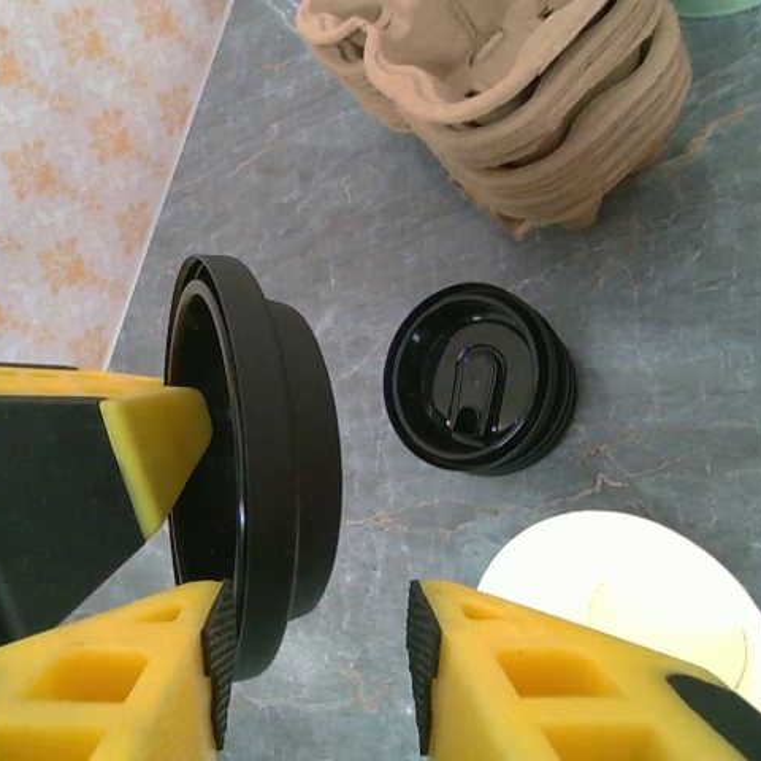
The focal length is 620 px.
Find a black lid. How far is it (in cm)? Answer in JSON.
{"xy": [479, 376], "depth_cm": 30.5}
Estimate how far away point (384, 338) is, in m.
0.402
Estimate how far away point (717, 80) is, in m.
0.319
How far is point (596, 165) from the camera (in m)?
0.271
